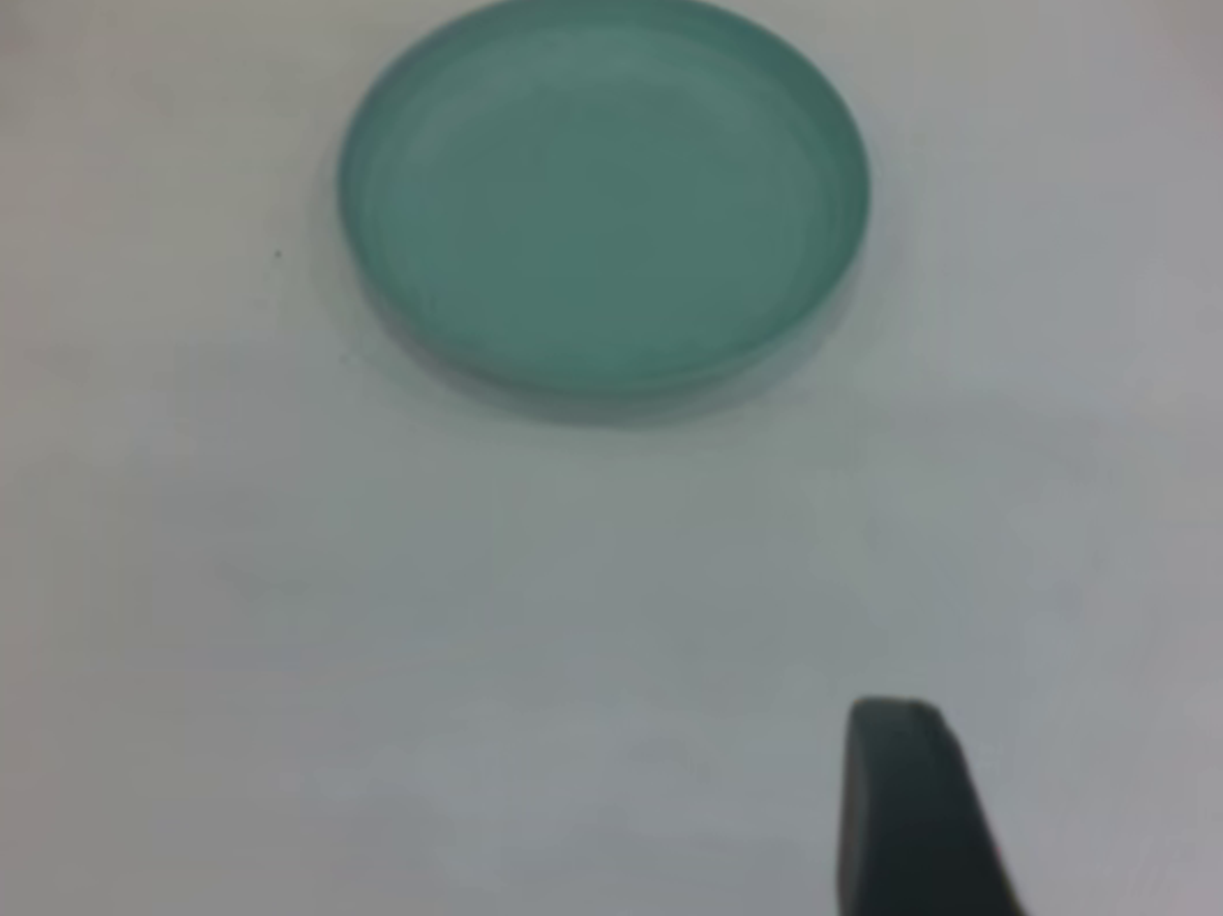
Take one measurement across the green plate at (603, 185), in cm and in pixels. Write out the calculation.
True span: about 20.1 cm
Edge pixels: (340, 191), (866, 191)
Span in pixels = 866 - 340 = 526 px
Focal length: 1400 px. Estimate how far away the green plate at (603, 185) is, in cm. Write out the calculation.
Distance from the camera = focal length * true span / span in pixels = 1400 * 20.1 / 526 = 53.5 cm
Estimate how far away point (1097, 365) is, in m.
0.515
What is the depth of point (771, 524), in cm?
48.1
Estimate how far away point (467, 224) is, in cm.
54.0
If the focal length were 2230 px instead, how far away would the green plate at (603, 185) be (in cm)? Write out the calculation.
Distance from the camera = focal length * true span / span in pixels = 2230 * 20.1 / 526 = 85.2 cm
